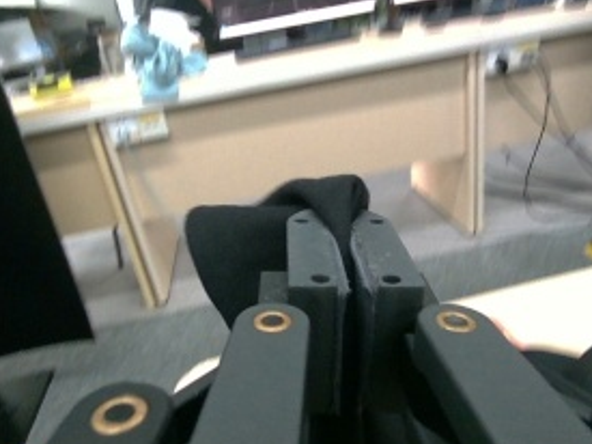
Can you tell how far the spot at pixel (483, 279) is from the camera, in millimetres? 1537
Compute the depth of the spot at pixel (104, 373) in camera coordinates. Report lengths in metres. 1.372
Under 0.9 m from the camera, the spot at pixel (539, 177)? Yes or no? no
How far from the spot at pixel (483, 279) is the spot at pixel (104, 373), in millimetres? 1217
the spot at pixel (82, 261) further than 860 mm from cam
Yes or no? yes
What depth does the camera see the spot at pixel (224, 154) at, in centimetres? 147.6
